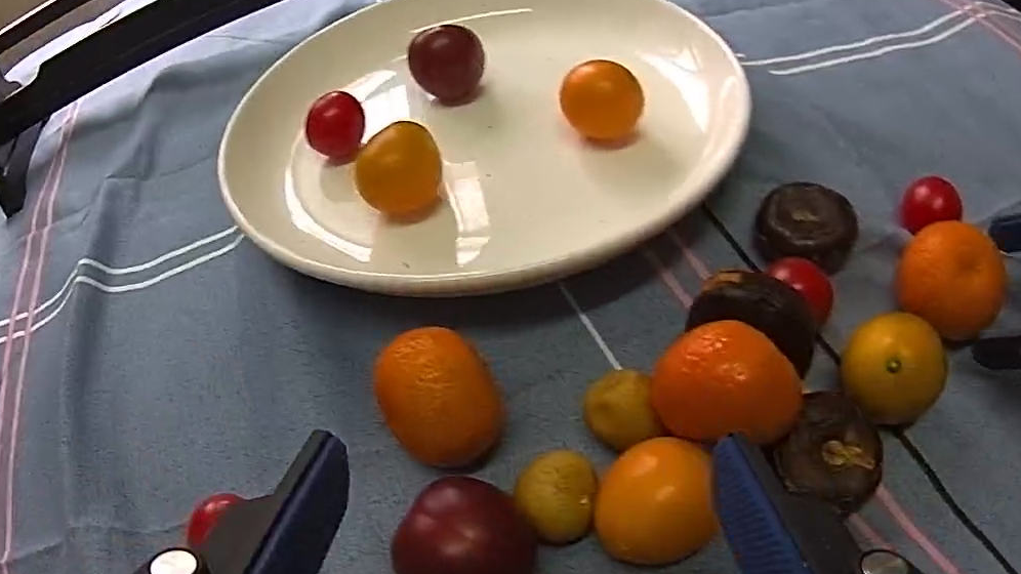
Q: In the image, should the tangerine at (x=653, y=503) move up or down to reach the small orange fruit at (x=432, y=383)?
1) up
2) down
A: 1
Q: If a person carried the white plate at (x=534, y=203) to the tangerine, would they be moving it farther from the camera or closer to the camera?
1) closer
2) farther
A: 1
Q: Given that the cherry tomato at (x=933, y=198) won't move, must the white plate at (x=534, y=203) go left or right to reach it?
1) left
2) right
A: 2
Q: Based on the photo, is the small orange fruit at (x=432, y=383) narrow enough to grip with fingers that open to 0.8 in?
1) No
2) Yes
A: 1
